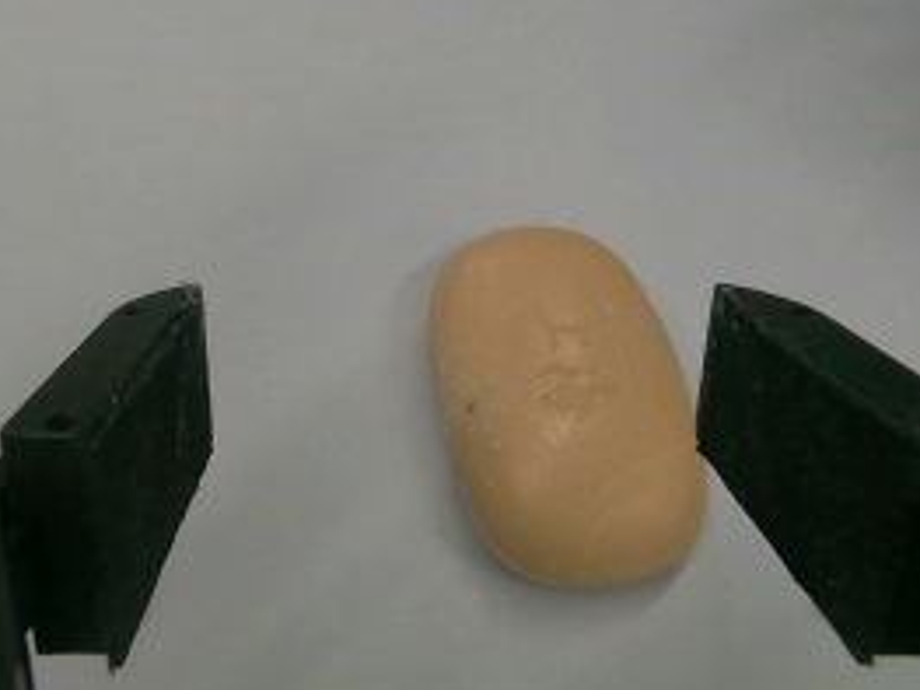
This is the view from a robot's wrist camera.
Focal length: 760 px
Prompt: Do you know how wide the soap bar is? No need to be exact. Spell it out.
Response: Six centimetres.

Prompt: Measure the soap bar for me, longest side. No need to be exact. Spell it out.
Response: Nine centimetres.

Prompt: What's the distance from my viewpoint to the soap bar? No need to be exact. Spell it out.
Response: Seventeen centimetres.

